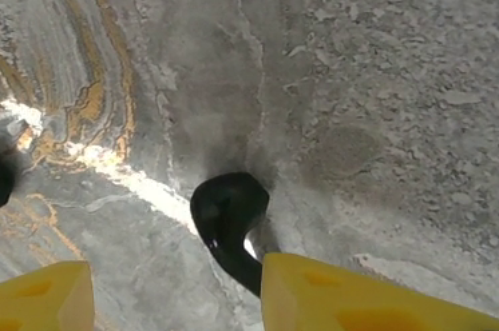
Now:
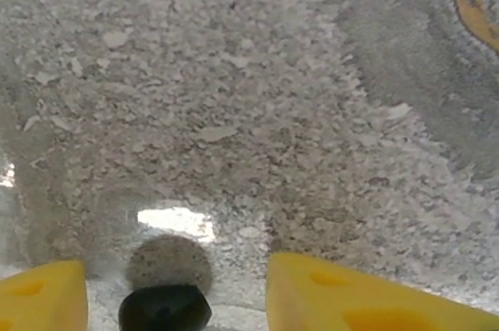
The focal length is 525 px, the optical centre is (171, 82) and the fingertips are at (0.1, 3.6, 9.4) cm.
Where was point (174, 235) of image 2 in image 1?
[388, 183]
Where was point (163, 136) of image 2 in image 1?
[410, 89]
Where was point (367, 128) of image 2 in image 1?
out of view
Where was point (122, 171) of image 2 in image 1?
[361, 112]
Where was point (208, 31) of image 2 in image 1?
[483, 4]
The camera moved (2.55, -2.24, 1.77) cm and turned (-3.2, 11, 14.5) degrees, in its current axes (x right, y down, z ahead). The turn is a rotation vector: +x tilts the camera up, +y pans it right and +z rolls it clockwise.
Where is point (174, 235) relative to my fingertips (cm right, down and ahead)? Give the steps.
Match in image 1: (388, 183)
Lens distortion: small
Corrected for the turn = (388, 183) rotated by (3.2, -11, -14.5) degrees = (291, 107)
Parallax in y = 107 - 235 = -128 px
Pixels from centre = 107 - 82 = 25 px
Depth = (focal length × move down - pixels from centre × move ahead) / parallax = (525 × (-2.24) - 25 × 1.77) / (-128) = (-1176 - 44.25) / (-128) = -1220.25 / (-128) = 9.5 cm
Right of the camera = (x - centre x) × depth / focal length = (174 - 171) × 9.5 / 525 = 0.1 cm
Down from the camera = (y - centre y) × depth / focal length = (235 - 82) × 9.5 / 525 = 2.8 cm
From the fingertips = (right, down, depth) - fingertips = (0.1, 2.8, 9.5) - (0.1, 3.6, 9.4) = (0.0, -0.8, 0.1) cm
Would closing now pinch that exact spot? yes
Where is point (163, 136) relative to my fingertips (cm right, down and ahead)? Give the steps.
Match in image 1: (410, 89)
Lens distortion: small
Corrected for the turn = (410, 89) rotated by (3.2, -11, -14.5) degrees = (289, 16)
Parallax in x = 289 - 163 = 126 px
Pixels from centre = 289 - 171 = 118 px
Depth = (focal length × move right - pixels from centre × move ahead) / parallax = (525 × 2.55 - 118 × 1.77) / 126 = (1338.75 - 208.86) / 126 = 1129.89 / 126 = 9.0 cm
Right of the camera = (x - centre x) × depth / focal length = (163 - 171) × 9.0 / 525 = -0.1 cm
Down from the camera = (y - centre y) × depth / focal length = (136 - 82) × 9.0 / 525 = 0.9 cm
From the fingertips = (right, down, depth) - fingertips = (-0.1, 0.9, 9.0) - (0.1, 3.6, 9.4) = (-0.2, -2.7, -0.4) cm
Would closing now pinch that exact spot? no
